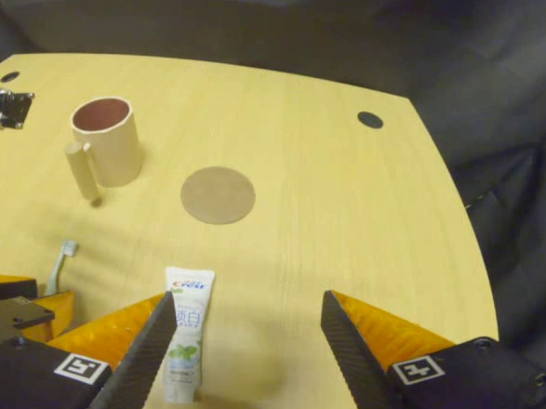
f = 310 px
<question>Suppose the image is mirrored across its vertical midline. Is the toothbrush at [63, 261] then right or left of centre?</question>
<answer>right</answer>
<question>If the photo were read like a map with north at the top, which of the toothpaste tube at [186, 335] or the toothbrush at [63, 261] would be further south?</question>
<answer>the toothpaste tube</answer>
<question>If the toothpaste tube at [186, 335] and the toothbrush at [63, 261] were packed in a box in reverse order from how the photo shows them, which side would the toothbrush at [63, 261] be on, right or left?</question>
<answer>right</answer>
